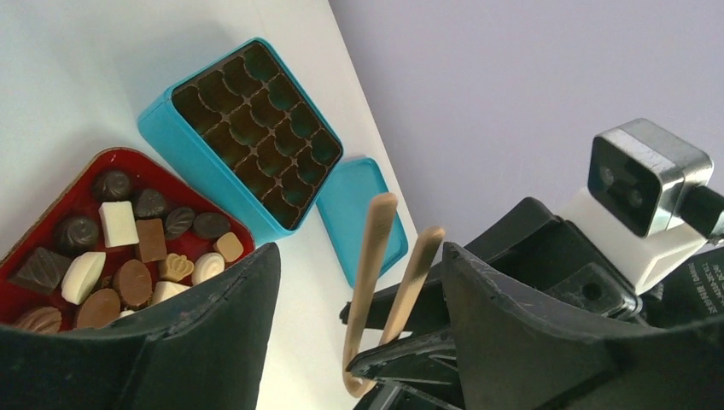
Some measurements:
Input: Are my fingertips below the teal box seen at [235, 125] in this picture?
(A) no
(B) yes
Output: B
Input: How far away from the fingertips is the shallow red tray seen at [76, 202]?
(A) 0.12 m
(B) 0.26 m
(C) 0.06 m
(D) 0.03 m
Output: B
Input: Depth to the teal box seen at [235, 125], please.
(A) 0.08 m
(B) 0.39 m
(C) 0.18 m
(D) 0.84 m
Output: B
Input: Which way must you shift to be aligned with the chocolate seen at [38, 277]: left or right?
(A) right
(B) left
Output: B
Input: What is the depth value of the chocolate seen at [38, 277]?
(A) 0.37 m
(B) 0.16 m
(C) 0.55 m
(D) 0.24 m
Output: D
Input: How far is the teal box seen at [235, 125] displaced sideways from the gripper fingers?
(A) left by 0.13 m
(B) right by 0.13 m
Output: A
